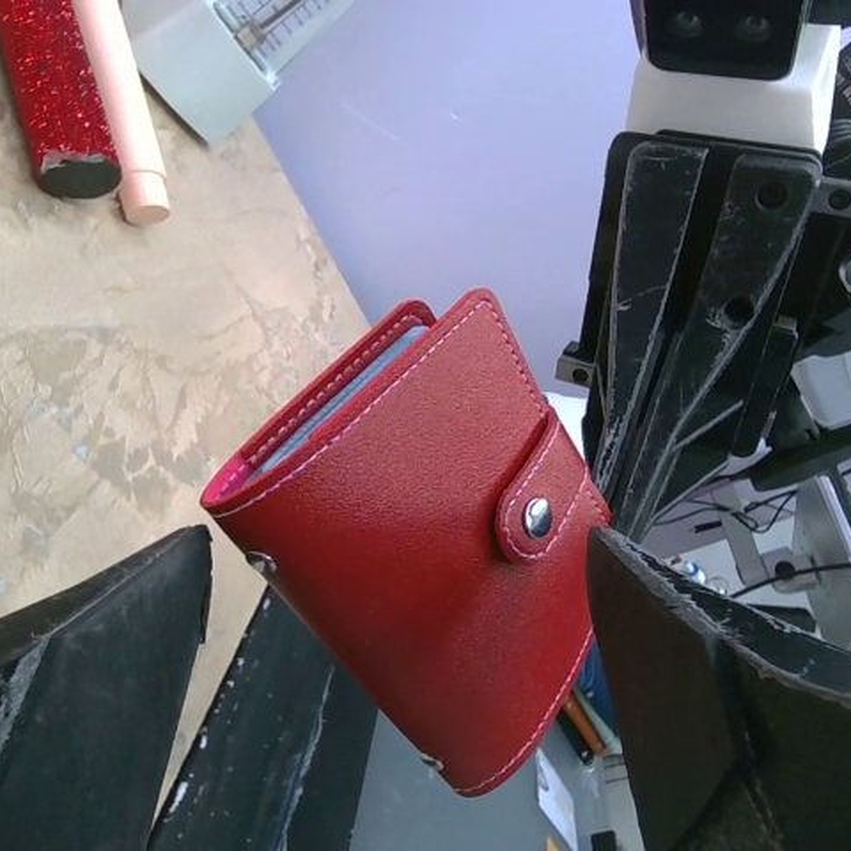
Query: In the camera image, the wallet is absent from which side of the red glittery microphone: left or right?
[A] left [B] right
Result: [A]
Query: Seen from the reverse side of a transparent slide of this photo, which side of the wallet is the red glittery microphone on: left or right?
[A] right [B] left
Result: [A]
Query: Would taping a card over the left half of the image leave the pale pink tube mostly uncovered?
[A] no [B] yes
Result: [A]
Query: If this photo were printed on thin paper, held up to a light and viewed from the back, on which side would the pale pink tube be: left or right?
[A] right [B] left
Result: [A]
